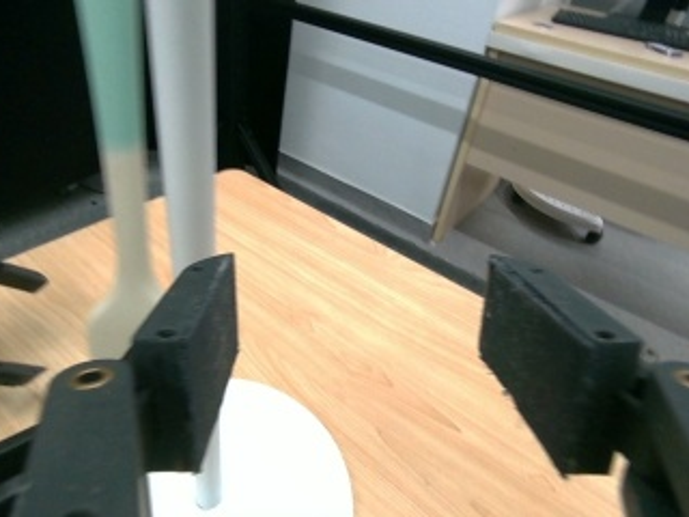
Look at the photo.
The vector from the pole at (x=181, y=130) to the spot at pixel (x=440, y=26) has a length of 4.7 feet.
Looking through the camera, the pole at (x=181, y=130) is about 0.5 feet away.
The spot at pixel (x=487, y=378) appears at a camera distance of 1.6 feet.
